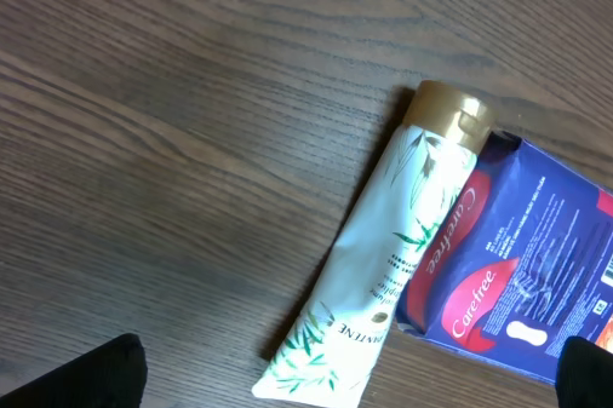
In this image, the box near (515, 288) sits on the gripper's right.
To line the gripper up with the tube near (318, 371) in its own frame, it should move 16 mm to the left and 112 mm down.
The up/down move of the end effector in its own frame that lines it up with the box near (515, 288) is 58 mm down.
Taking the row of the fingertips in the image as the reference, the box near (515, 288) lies above it.
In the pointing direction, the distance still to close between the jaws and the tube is 99 mm.
